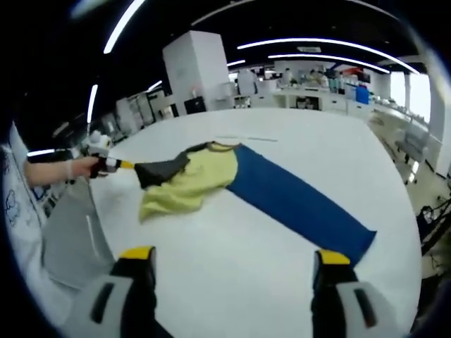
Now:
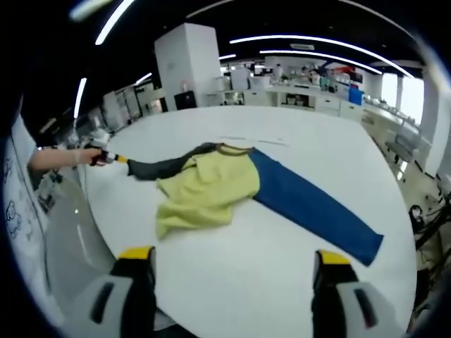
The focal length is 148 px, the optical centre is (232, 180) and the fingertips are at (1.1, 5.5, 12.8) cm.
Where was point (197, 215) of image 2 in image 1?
[171, 200]
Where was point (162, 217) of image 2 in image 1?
[145, 203]
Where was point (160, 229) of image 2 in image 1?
[142, 212]
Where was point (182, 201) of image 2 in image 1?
[162, 190]
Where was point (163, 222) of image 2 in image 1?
[145, 206]
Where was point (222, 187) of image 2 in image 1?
[200, 179]
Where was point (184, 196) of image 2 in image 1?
[167, 186]
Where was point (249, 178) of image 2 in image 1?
[227, 170]
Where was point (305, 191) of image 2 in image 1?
[283, 182]
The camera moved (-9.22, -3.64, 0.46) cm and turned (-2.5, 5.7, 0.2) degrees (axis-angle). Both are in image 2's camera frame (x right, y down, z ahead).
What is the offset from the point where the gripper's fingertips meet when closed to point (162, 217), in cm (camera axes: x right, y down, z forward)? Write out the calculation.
Same point in image 1: (145, 203)
Lens distortion: too large to triangulate
Depth by eye ≈ 28.6 cm
Right of the camera ≈ -15.1 cm
Down from the camera ≈ 7.8 cm
From the fingertips = (right, down, depth) − fingertips = (-15.1, 7.8, 28.6) − (1.1, 5.5, 12.8) = (-16.2, 2.3, 15.8) cm
Would closing now pinch that exact spot? no
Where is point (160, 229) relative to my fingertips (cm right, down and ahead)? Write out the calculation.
Same point in image 1: (142, 212)
Lens distortion: too large to triangulate
Depth by eye ≈ 27.2 cm
Right of the camera ≈ -15.1 cm
Down from the camera ≈ 10.1 cm
From the fingertips = (right, down, depth) − fingertips = (-15.1, 10.1, 27.2) − (1.1, 5.5, 12.8) = (-16.2, 4.6, 14.4) cm
Would closing now pinch that exact spot? no
